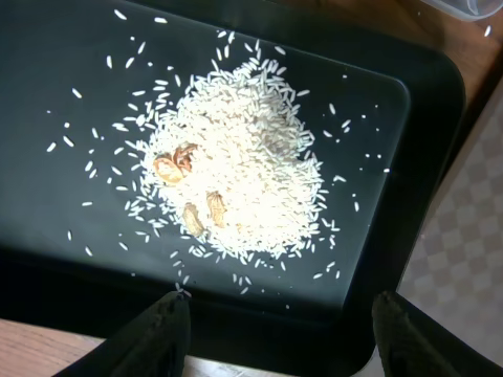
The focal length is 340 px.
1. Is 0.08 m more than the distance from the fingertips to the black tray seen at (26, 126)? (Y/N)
N.
